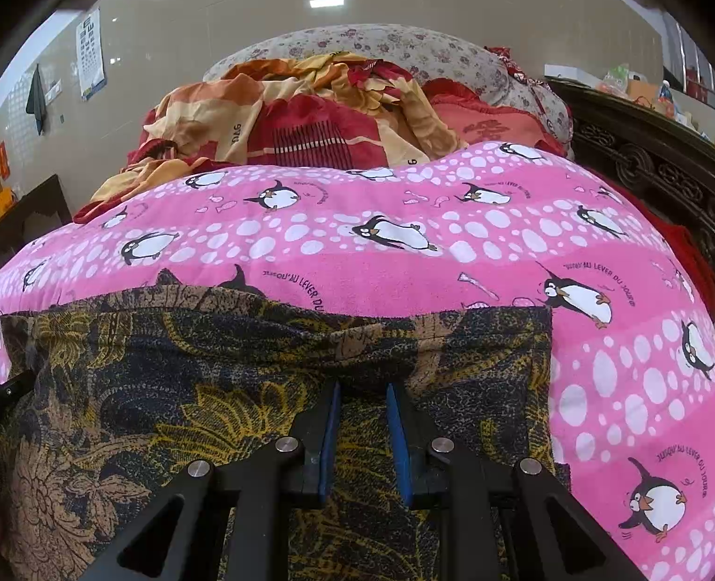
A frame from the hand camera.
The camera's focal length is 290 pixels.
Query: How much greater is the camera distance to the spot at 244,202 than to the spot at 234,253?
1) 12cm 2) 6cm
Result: 2
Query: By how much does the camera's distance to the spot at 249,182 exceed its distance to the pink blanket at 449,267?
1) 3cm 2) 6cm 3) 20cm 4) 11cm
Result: 4
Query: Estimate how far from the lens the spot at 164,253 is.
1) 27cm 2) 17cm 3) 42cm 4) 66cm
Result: 2
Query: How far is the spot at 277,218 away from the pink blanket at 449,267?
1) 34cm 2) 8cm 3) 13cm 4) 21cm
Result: 3
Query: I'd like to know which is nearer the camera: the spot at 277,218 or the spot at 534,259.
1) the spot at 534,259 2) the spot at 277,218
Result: 1
